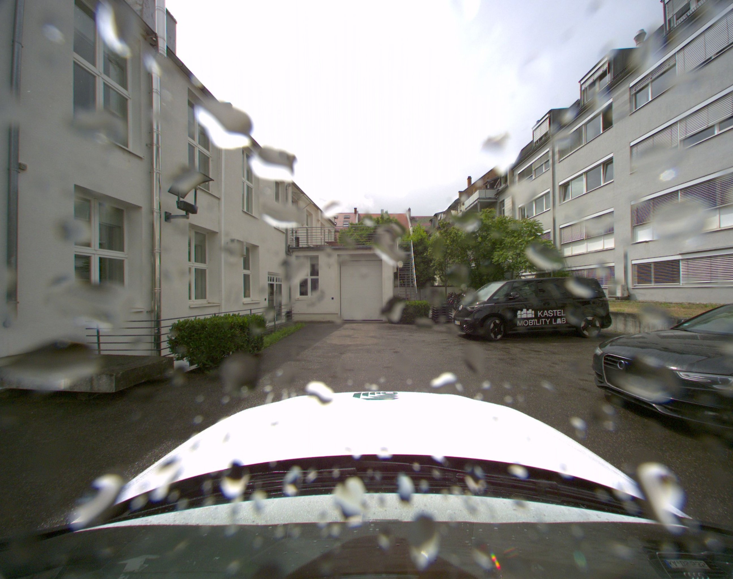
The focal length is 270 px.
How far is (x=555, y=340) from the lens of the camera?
26.2ft

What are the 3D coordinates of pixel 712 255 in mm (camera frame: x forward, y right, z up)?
(11121, 13832, 1302)

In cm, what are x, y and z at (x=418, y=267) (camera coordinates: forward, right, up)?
(2462, 423, 181)

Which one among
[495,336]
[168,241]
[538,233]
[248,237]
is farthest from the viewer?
[538,233]

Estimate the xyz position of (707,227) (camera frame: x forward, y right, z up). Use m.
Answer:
(11.35, 13.89, 2.48)

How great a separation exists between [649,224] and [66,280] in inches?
842

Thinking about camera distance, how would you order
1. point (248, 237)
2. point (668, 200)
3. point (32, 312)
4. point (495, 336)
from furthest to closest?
point (668, 200), point (248, 237), point (495, 336), point (32, 312)

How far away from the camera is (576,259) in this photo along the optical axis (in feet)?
59.7

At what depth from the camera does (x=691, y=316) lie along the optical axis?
13.6 feet

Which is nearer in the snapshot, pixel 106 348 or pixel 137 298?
pixel 106 348

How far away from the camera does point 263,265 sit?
12.5 meters

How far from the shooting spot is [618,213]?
1515 centimetres

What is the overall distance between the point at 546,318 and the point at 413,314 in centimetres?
545

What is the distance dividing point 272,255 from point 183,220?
5.62m

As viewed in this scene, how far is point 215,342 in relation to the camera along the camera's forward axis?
16.5ft

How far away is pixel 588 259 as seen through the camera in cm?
1724

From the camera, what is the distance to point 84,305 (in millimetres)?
5598

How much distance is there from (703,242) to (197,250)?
1976 cm

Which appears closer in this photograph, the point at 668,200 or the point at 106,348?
the point at 106,348

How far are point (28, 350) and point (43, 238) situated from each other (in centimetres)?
185

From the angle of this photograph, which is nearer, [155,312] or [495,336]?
[155,312]

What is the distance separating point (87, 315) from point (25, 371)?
5.56 ft

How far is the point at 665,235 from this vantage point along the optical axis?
1296 centimetres
